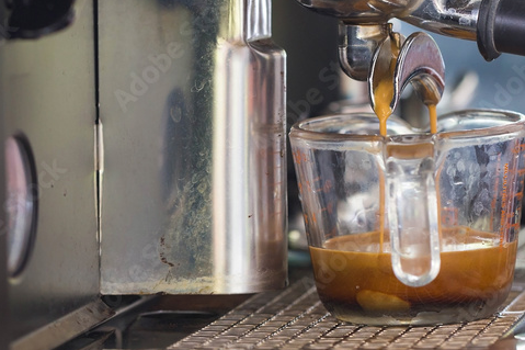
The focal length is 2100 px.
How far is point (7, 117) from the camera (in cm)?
63.8
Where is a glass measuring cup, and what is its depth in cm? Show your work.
Position in the image: (412, 213)
Endpoints: (305, 222), (520, 206)
Apparent size = √((520 − 305)² + (222 − 206)²) = 216 px
Actual size ≈ 7.1 cm
Distance = focal length × actual size / apparent size = 2100 × 7.1 / 216 = 69.0 cm
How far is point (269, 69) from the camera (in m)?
0.71
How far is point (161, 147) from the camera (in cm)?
70.5
